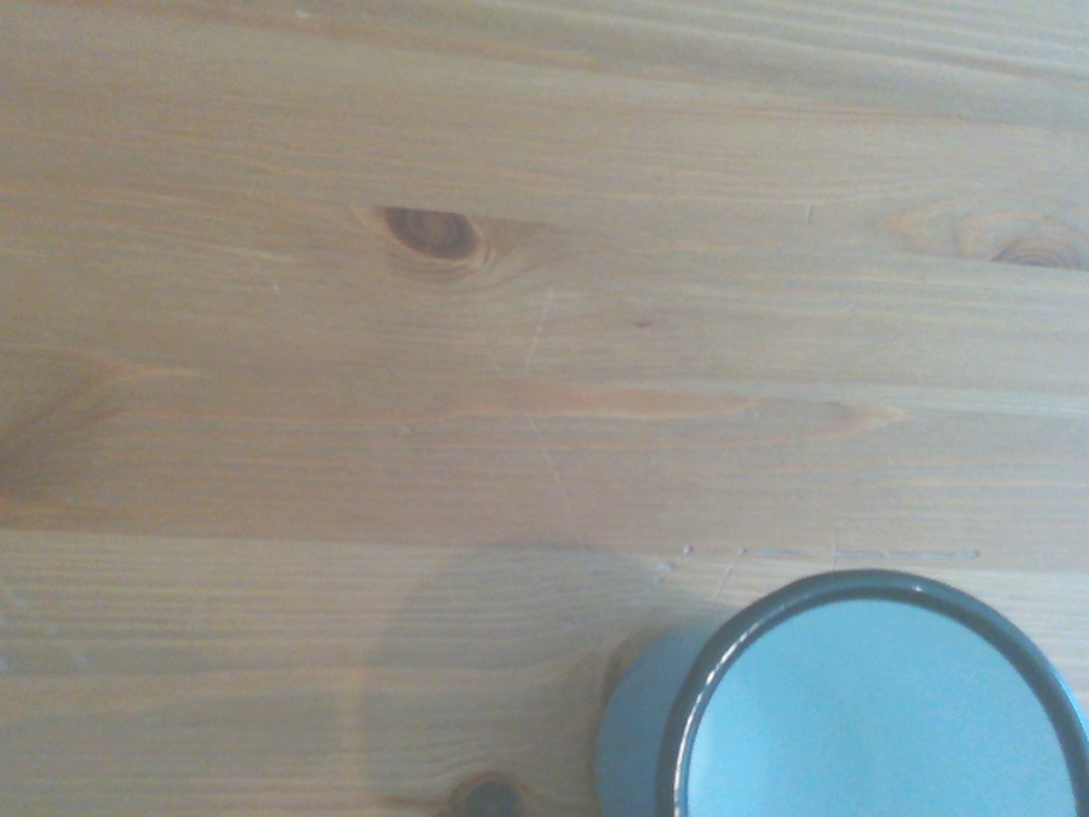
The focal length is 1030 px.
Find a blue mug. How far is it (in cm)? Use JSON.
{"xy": [863, 693], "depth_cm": 20.8}
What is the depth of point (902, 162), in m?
0.317
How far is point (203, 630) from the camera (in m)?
0.254
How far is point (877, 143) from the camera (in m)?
0.317
